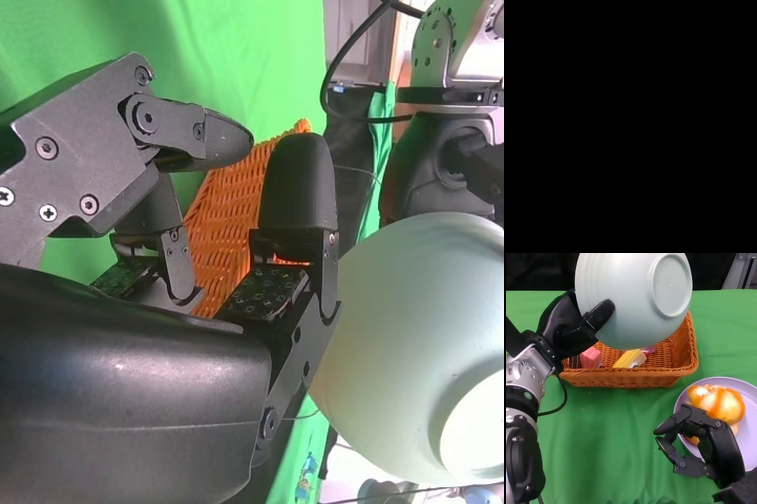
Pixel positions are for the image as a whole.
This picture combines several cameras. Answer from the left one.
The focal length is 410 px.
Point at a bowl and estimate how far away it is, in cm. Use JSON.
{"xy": [451, 358], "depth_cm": 21.2}
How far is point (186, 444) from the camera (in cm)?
8.1
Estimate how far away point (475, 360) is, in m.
0.21
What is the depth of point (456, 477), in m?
0.23
